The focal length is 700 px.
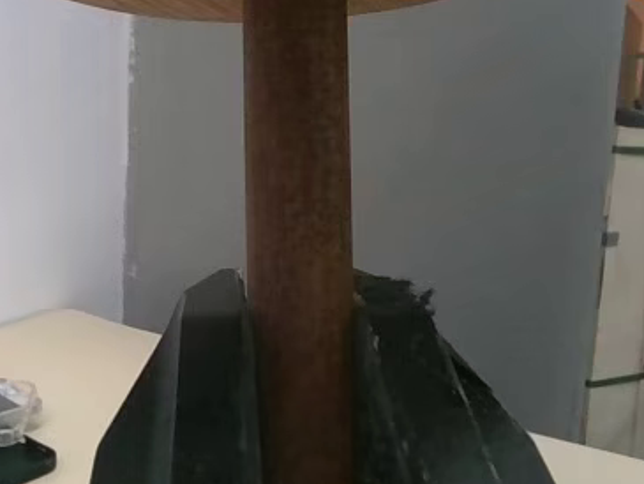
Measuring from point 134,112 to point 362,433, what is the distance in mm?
855

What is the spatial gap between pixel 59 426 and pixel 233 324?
474mm

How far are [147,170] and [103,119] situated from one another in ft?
0.285

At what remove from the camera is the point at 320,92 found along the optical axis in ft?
0.269

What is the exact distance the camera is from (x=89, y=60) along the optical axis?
801 millimetres

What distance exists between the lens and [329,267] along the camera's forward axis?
3.12 inches

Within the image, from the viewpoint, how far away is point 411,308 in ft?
0.266

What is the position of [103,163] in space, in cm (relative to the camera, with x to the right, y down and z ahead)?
(-27.2, -9.7, 84.3)

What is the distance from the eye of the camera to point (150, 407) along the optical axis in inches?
2.62

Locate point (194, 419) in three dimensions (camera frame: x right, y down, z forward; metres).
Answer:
(-0.012, 0.016, 0.064)

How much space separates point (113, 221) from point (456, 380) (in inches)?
33.42

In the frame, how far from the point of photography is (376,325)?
0.252ft

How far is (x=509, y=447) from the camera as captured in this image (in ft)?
0.217

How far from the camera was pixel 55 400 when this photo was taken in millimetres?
543

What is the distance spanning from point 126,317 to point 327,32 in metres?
0.878

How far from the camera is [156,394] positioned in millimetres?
68

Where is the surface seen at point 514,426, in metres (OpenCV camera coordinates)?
(0.018, 0.017, 0.068)
